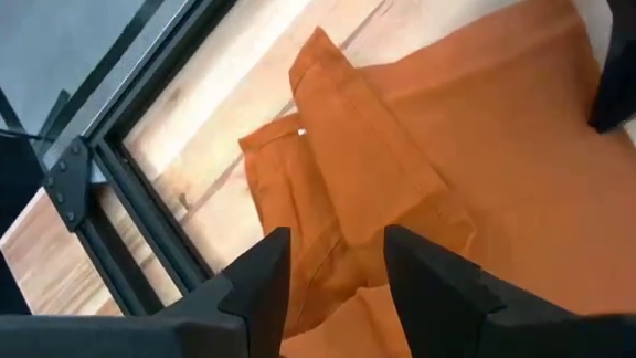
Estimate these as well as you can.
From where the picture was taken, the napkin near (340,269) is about 9.0 in away.
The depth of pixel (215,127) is 11.2 in.
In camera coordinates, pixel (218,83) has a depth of 11.3 in.
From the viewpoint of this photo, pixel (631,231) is 7.5 in away.
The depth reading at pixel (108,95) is 11.8 in.
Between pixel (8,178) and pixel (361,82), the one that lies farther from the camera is pixel (8,178).
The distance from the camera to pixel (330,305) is 9.1 in.
